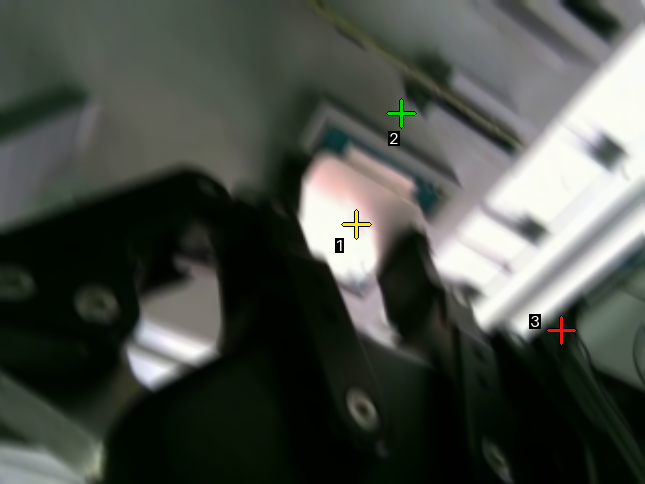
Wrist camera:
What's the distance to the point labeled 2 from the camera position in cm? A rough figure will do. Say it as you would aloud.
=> fourteen centimetres
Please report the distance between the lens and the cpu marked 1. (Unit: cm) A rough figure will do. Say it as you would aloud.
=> fourteen centimetres
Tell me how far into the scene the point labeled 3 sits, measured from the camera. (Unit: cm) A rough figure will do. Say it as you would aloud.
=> one hundred eleven centimetres
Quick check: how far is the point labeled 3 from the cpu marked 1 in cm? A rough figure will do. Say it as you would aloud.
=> one hundred twenty centimetres
